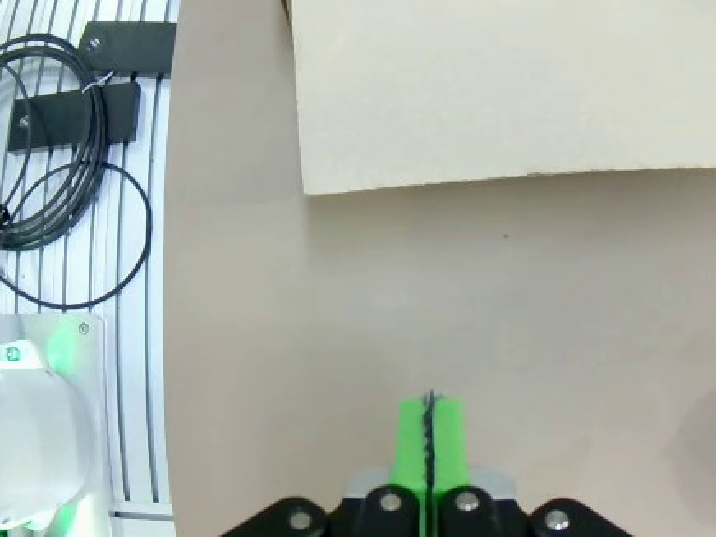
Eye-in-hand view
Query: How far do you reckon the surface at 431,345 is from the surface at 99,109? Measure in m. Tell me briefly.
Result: I get 0.400 m.
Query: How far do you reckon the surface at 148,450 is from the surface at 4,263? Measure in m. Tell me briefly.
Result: I get 0.244 m.
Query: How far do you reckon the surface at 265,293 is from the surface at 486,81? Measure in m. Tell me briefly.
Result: I get 0.193 m.
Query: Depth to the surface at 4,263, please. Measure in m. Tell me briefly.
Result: I'd say 0.532 m.
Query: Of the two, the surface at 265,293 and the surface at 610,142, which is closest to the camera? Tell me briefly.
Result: I'd say the surface at 610,142.
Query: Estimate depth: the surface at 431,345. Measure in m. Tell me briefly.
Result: Maybe 0.376 m.
